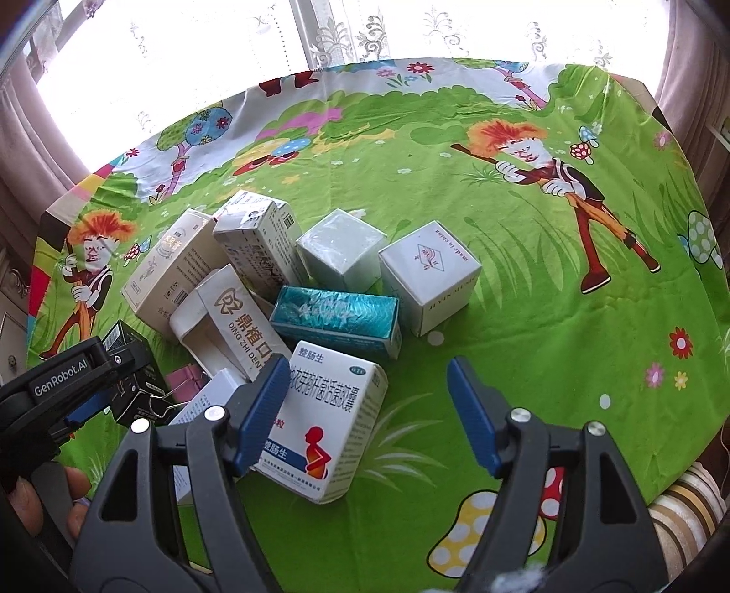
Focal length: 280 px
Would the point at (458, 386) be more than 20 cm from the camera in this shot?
no
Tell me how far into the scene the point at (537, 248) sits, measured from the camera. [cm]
18.4 cm
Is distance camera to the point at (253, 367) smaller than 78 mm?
no
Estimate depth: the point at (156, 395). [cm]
13.6 cm
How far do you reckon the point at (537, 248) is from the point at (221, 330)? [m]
0.226 m
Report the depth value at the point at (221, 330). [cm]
15.1 cm
